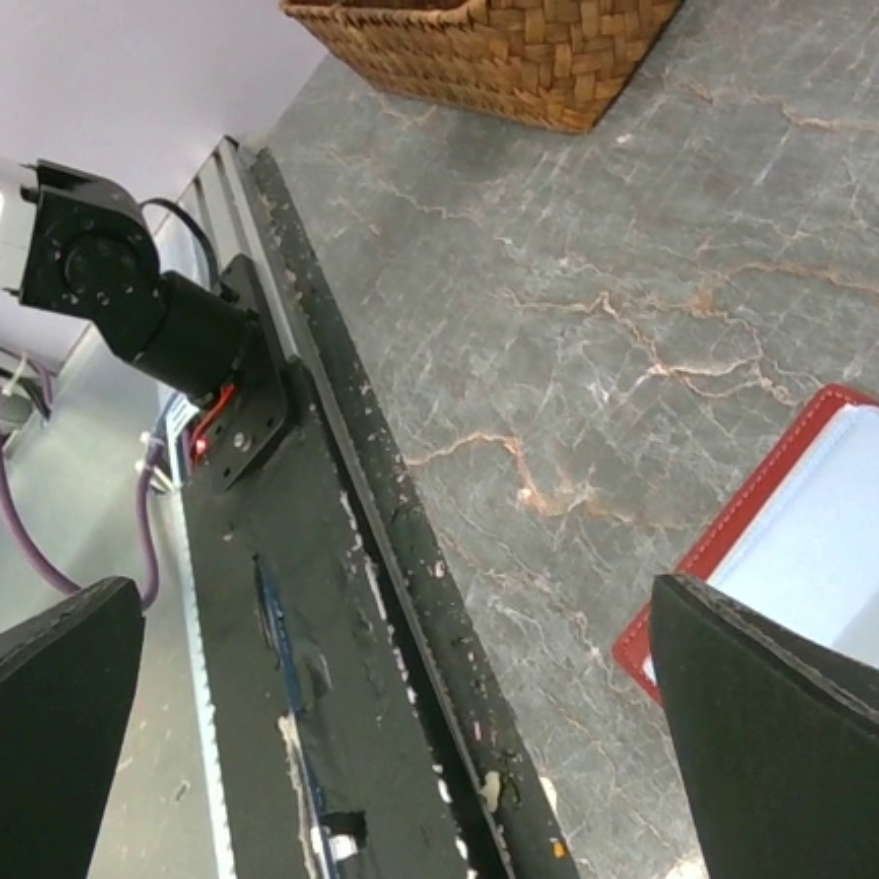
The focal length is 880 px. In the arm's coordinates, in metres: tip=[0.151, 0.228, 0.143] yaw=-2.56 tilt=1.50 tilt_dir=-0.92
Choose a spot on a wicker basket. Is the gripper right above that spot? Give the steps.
Wicker basket: pixel (528, 61)
Going straight down, the gripper lands at: (753, 758)
Offset right in the image ≈ -0.010 m
Offset up in the image ≈ 0.277 m
Image right, in the arm's axes = (cos(yaw), sin(yaw)) = (cos(-2.56), sin(-2.56)) = (-0.836, -0.549)
Image up, in the arm's axes = (-sin(yaw), cos(yaw)) = (0.549, -0.836)
Move = offset right × image right + offset up × image up = -0.010 × (-0.836, -0.549) + 0.277 × (0.549, -0.836) = (0.160, -0.226) m
Goal = tip + move = (0.151, 0.228) + (0.160, -0.226) = (0.311, 0.002) m
Length of the move = √(0.160² + (-0.226)²) = 0.277 m
Lined up (within 0.02 m)? 0.277 ≥ 0.02, so no
